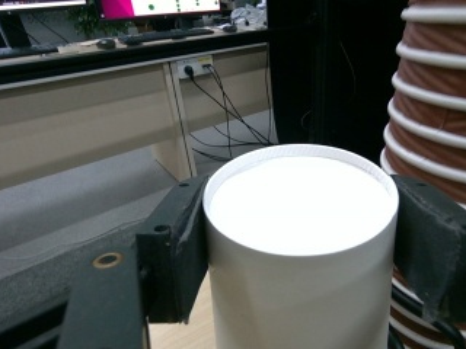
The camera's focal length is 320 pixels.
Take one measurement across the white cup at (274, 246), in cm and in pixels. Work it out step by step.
Actual size ≈ 4.8 cm
Edge pixels: (208, 246), (392, 246)
Size in pixels = 392 - 208 = 184 px
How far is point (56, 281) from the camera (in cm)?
125.9
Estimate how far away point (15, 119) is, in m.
1.149
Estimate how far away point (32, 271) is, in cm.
131.2
